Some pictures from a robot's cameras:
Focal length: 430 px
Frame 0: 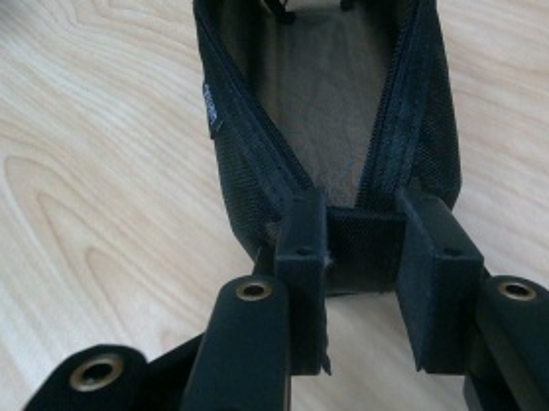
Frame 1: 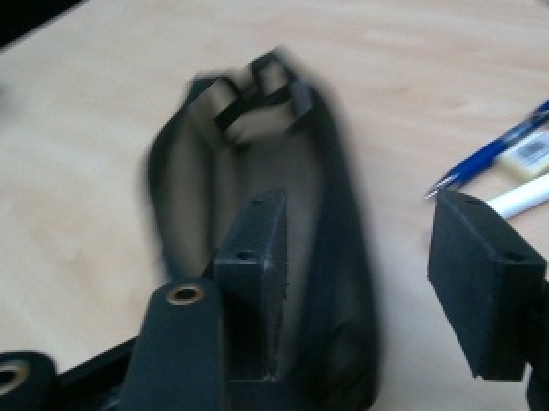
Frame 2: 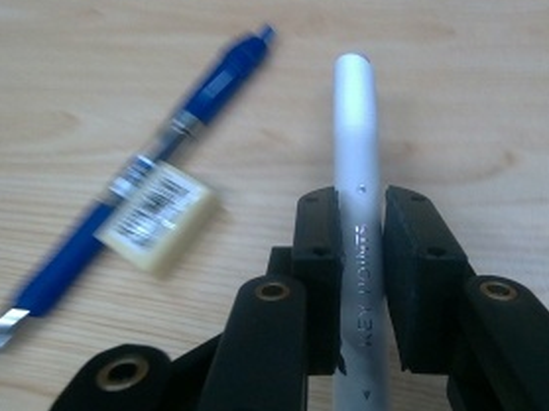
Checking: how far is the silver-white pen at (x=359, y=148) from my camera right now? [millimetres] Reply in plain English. Measured from the camera, the silver-white pen at (x=359, y=148) is 110 millimetres away.
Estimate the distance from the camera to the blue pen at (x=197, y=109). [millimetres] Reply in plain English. The range from the camera to the blue pen at (x=197, y=109) is 158 millimetres.
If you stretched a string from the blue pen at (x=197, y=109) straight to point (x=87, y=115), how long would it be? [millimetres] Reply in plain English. The estimated distance from point (x=87, y=115) to the blue pen at (x=197, y=109) is 53 millimetres.
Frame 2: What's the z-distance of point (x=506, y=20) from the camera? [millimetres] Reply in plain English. The distance from the camera to point (x=506, y=20) comes out to 160 millimetres.
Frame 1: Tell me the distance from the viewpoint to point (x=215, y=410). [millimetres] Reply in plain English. Looking through the camera, point (x=215, y=410) is about 49 millimetres away.
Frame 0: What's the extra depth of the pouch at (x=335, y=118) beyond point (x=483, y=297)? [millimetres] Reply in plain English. Compared with point (x=483, y=297), the pouch at (x=335, y=118) is farther from the lens by 150 millimetres.
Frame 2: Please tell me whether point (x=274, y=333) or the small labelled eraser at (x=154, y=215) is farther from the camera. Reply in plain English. Of point (x=274, y=333) and the small labelled eraser at (x=154, y=215), the one sitting further away is the small labelled eraser at (x=154, y=215).
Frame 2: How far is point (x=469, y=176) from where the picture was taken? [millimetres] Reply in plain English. By my estimate, point (x=469, y=176) is 134 millimetres from the camera.
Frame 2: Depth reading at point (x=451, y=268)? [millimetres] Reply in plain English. Point (x=451, y=268) sits 72 millimetres from the camera.
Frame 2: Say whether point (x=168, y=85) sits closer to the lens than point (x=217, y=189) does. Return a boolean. False
